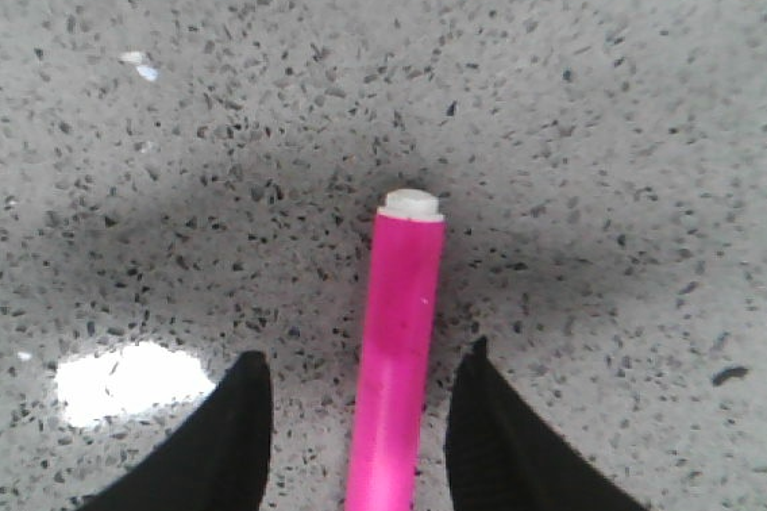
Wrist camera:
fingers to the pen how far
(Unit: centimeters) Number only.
4
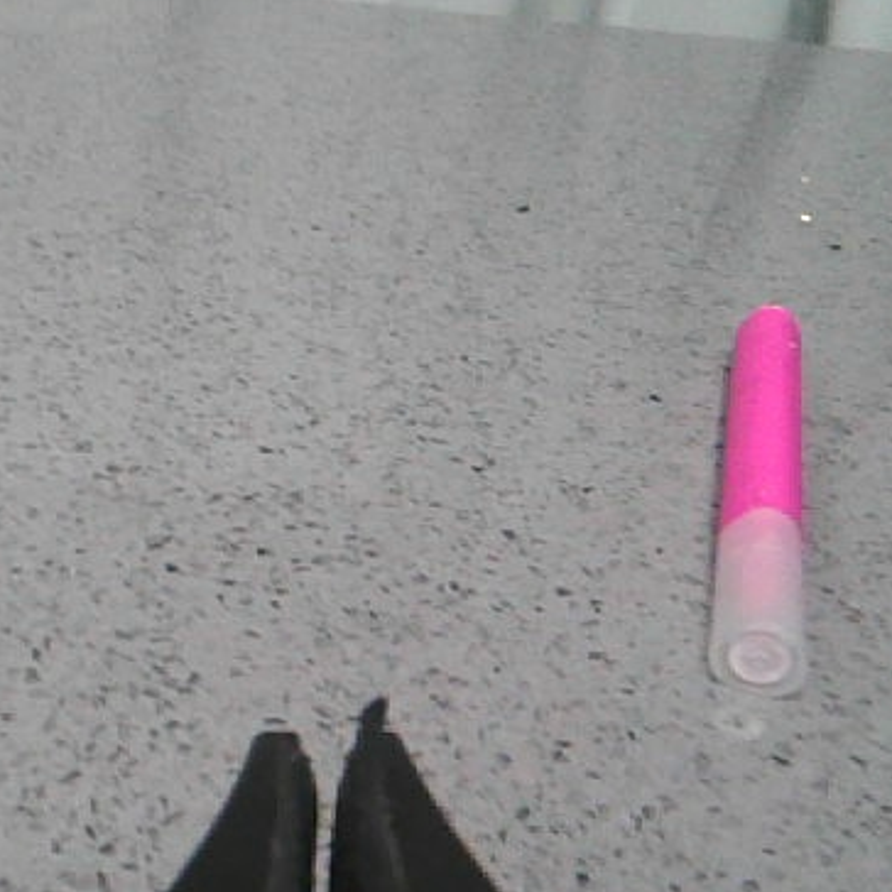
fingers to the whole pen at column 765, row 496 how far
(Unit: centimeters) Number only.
15
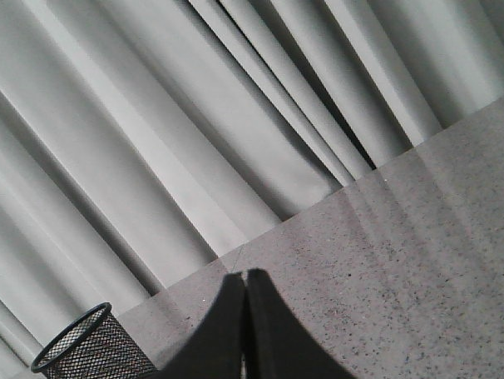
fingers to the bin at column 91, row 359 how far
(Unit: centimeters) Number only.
34
